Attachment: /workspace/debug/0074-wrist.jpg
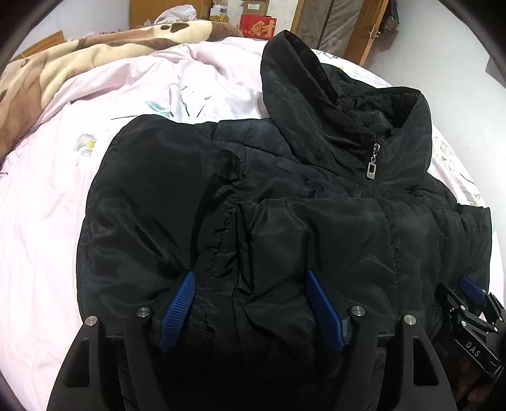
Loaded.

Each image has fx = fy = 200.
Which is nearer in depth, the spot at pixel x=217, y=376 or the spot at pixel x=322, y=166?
The spot at pixel x=217, y=376.
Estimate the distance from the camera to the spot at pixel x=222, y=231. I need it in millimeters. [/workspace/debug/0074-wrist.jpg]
Approximately 113mm.
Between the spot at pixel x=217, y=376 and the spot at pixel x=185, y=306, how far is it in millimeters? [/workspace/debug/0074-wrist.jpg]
Approximately 38mm.
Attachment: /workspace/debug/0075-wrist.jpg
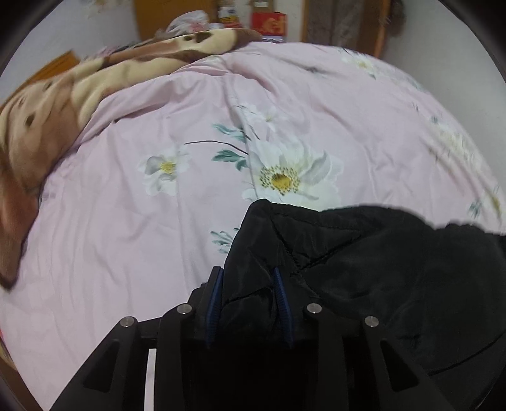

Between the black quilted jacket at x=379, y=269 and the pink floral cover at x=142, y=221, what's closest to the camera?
The black quilted jacket.
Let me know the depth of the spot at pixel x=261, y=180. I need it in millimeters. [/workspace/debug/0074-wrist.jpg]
Approximately 140mm.
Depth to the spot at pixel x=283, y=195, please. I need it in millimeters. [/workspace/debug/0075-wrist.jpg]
Approximately 238mm.
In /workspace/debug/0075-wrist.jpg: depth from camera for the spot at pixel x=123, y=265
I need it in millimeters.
Approximately 202mm.
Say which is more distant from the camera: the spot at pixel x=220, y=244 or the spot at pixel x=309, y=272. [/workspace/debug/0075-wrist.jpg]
The spot at pixel x=220, y=244.
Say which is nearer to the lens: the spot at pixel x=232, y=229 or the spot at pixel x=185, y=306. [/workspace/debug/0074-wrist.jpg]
The spot at pixel x=185, y=306.
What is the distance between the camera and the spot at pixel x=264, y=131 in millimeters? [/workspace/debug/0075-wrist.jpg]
Approximately 280mm.
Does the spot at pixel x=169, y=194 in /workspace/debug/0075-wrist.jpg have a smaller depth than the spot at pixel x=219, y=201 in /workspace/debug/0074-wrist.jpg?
No.
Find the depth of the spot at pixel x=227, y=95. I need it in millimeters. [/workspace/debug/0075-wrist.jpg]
Approximately 327mm.
